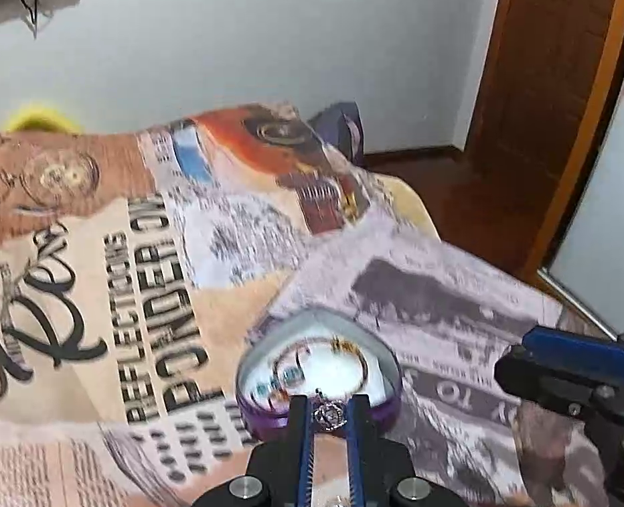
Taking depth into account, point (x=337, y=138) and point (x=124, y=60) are 0.828 meters apart.
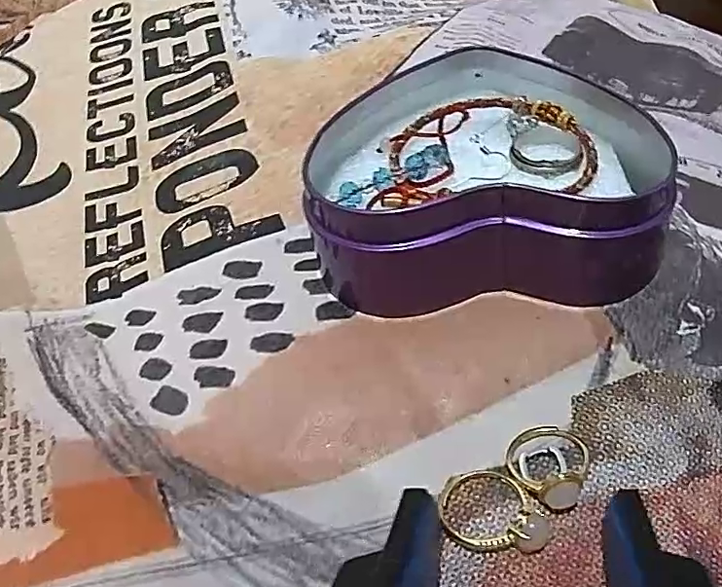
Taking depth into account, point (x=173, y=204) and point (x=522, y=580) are 0.171 meters apart.
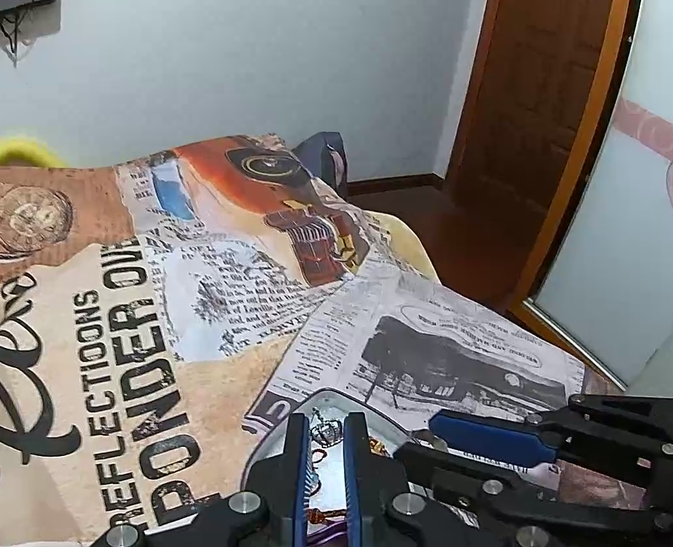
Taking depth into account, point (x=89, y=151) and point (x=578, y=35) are 2.006 meters apart.
